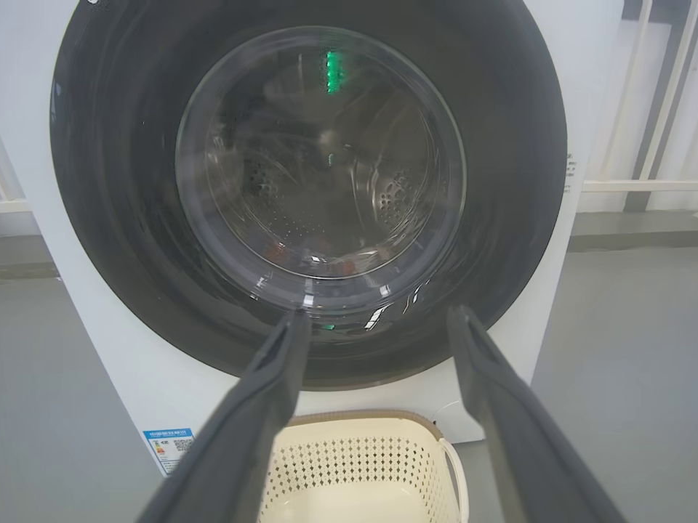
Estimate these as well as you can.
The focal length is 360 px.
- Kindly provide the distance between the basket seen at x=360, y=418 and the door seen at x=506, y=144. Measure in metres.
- Roughly 0.400 m.
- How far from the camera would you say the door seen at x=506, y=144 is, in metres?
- The door seen at x=506, y=144 sits about 0.324 m away.
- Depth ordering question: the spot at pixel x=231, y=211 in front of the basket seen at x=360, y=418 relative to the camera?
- yes
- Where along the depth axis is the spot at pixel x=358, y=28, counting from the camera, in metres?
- The depth is 0.292 m.
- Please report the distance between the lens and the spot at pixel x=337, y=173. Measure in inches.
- The camera is 15.5 in from the spot at pixel x=337, y=173.
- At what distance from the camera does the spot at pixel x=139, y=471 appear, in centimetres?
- About 59.7 cm from the camera.
